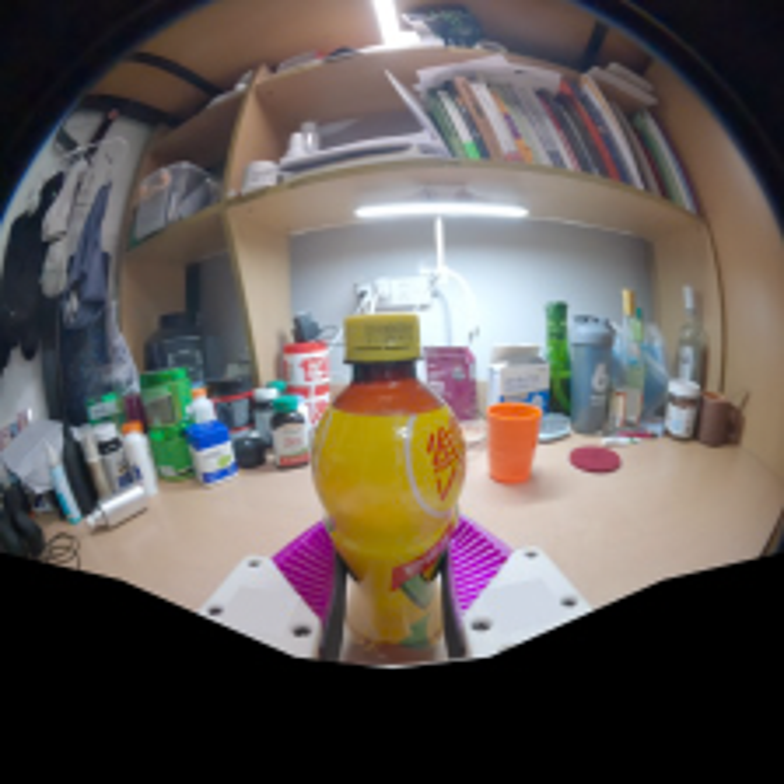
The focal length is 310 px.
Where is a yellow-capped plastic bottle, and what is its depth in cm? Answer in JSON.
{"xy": [386, 453], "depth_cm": 8.4}
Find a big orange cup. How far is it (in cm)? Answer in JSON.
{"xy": [512, 428], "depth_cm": 35.3}
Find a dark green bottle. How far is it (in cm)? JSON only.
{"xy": [558, 355], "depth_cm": 54.9}
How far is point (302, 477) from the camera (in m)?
0.420
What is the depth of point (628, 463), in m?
0.360
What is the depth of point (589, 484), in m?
0.331
